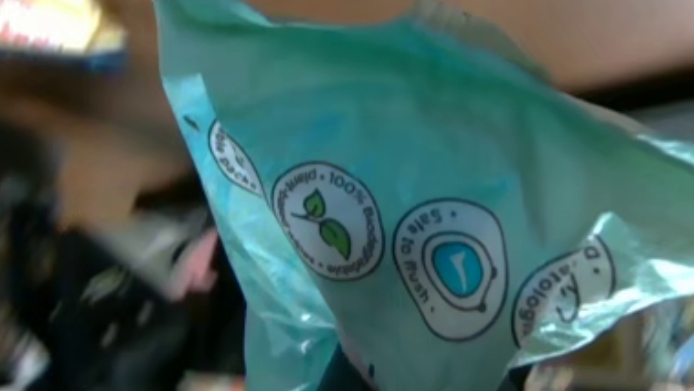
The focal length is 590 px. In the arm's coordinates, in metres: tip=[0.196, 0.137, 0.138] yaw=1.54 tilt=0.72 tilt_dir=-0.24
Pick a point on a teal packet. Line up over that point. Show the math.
Teal packet: pixel (459, 216)
Going straight down, the gripper lands: above the picture
Gap right in the picture ≈ 0.005 m
Gap up in the picture ≈ 0.033 m (measured parallel to the ground, though from here the point appears below the landing spot)
Picture right, in the arm's axes = (cos(yaw), sin(yaw)) = (cos(1.54), sin(1.54)) = (0.031, 1.000)
Picture up, in the arm's axes = (-sin(yaw), cos(yaw)) = (-1.000, 0.031)
Move = gap right * picture right + gap up * picture up = 0.005 * (0.031, 1.000) + 0.033 * (-1.000, 0.031) = (-0.033, 0.006) m
New position = tip + move = (0.196, 0.137) + (-0.033, 0.006) = (0.163, 0.143) m
Distance to move = sqrt((-0.033)^2 + 0.006^2) = 0.034 m
Lined up before moving (within 0.02 m)? 0.034 >= 0.02, so no
